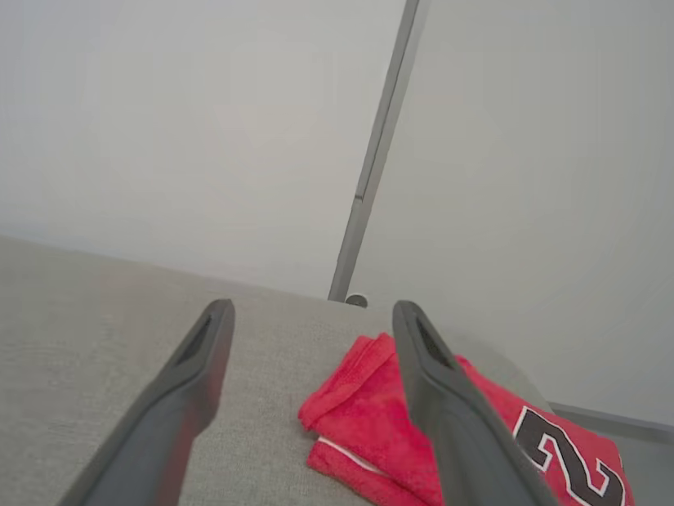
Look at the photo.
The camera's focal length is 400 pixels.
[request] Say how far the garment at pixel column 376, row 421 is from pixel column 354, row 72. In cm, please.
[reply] 46.7cm
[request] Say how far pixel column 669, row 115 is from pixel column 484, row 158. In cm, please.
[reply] 30.1cm
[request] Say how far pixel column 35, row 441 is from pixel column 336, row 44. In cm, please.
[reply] 54.4cm
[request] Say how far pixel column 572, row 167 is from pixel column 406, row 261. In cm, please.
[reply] 31.0cm
